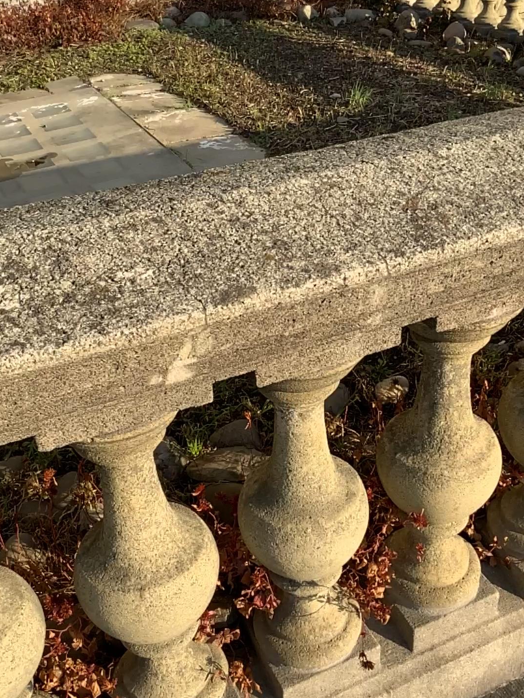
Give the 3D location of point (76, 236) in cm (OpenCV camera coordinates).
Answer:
(-19, -12, 83)

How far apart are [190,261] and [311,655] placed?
79 cm

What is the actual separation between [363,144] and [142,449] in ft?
1.57

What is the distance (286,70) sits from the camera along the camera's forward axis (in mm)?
4679

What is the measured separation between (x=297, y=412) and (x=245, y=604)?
494 millimetres

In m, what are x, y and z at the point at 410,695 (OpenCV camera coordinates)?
(0.27, 0.64, 1.39)

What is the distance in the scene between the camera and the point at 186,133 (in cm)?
385

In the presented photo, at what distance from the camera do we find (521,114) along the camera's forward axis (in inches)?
42.6

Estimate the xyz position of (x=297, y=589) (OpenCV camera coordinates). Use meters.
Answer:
(0.06, 0.39, 1.26)

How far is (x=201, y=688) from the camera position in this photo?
1.22 meters

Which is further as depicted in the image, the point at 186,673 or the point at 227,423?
the point at 227,423

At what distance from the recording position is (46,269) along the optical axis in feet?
2.56

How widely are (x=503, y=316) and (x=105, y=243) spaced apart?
1.88 feet

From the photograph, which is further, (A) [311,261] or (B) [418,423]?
(B) [418,423]

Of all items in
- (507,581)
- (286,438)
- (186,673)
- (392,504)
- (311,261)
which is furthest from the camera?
(507,581)

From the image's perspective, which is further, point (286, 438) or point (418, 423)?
point (418, 423)

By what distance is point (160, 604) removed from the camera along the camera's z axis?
1055 mm

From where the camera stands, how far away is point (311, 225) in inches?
33.2

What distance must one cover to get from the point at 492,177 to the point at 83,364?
529mm

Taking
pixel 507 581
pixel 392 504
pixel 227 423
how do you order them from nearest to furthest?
pixel 392 504, pixel 507 581, pixel 227 423

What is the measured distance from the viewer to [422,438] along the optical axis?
1223 mm

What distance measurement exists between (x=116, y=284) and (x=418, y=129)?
0.53 metres

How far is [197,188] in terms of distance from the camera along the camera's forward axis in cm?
91
